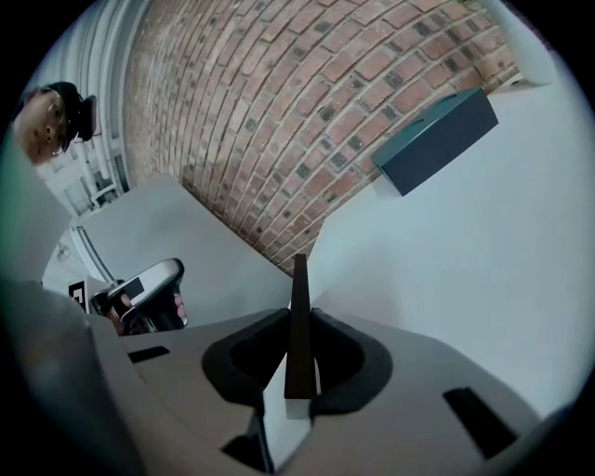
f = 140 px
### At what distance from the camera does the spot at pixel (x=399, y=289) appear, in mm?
127

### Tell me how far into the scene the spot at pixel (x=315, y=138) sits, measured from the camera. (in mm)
362

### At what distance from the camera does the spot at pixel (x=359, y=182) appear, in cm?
40.3

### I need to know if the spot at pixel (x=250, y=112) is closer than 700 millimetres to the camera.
yes

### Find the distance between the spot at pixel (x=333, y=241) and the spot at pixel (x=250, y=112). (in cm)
48.0

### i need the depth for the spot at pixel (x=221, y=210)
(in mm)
690

